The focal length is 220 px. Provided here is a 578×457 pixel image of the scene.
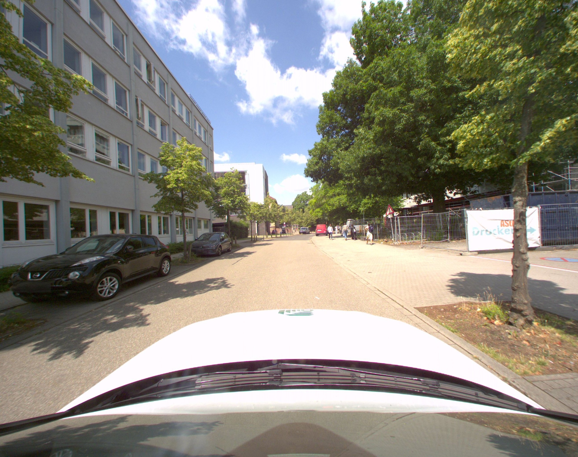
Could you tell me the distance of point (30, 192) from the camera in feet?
28.2

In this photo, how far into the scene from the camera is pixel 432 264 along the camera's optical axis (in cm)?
773

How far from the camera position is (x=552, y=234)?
33.4 ft

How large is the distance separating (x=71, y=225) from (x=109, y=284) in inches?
300

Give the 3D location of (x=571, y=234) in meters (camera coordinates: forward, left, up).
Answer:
(10.22, -13.14, -0.34)

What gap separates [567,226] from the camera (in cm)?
1023

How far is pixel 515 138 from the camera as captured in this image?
2.83m

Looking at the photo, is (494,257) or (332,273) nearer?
(332,273)

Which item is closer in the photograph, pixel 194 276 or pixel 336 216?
pixel 194 276

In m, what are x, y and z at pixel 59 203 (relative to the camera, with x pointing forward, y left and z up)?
(9.73, 10.51, 1.03)

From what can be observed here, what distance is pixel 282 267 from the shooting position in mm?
8476

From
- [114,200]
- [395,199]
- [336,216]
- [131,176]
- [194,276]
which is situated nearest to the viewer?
[194,276]

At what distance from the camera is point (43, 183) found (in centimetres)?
483

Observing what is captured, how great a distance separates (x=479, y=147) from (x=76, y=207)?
15.3 metres

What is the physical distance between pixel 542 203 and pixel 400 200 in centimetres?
4112

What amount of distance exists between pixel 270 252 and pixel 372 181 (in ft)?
31.4

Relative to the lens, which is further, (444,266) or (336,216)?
(336,216)

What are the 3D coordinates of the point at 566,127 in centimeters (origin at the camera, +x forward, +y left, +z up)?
(258, -327, 117)

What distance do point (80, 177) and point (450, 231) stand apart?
25980mm

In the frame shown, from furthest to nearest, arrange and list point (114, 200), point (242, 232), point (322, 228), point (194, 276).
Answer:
point (242, 232) → point (322, 228) → point (114, 200) → point (194, 276)

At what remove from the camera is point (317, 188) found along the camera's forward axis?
144ft

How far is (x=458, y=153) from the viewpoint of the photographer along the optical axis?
3307mm

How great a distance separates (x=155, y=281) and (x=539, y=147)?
9185mm
